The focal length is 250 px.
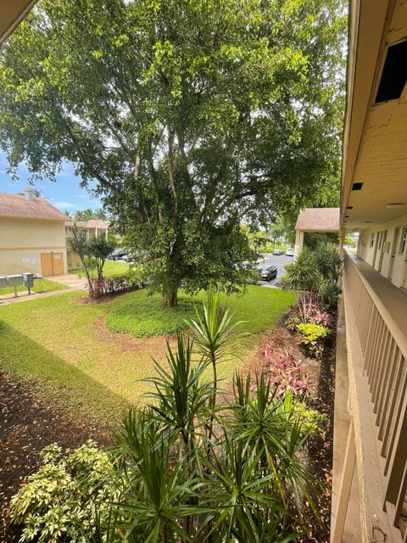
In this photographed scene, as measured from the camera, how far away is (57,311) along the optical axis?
10258 millimetres

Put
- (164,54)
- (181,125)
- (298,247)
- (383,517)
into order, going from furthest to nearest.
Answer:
(298,247) → (181,125) → (164,54) → (383,517)

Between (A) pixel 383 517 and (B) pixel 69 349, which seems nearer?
(A) pixel 383 517

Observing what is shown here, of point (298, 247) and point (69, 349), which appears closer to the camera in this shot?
point (69, 349)

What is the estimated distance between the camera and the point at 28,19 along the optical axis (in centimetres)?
590

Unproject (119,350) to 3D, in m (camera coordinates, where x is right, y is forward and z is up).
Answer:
(-2.37, 7.13, -2.25)

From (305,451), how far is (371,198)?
15.3 ft

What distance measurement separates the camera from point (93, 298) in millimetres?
12164

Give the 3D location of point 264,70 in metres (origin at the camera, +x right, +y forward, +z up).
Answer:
(1.34, 5.47, 4.36)

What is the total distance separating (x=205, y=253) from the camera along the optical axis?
318 inches

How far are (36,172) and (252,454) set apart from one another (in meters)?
9.99

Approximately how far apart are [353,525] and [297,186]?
7997 millimetres

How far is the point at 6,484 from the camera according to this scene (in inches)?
123

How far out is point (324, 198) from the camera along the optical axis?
9.76 metres

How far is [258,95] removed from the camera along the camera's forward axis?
5.69 m

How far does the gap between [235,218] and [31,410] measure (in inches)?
309

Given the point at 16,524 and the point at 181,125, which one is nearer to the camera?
the point at 16,524

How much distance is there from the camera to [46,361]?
20.8 ft

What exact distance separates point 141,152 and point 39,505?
23.5 feet

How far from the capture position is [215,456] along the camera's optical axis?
197 centimetres

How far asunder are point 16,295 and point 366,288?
14.6 meters

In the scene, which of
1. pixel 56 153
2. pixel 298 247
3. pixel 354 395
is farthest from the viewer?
pixel 298 247

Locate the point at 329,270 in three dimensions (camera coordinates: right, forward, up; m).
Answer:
(5.48, 10.96, 0.06)
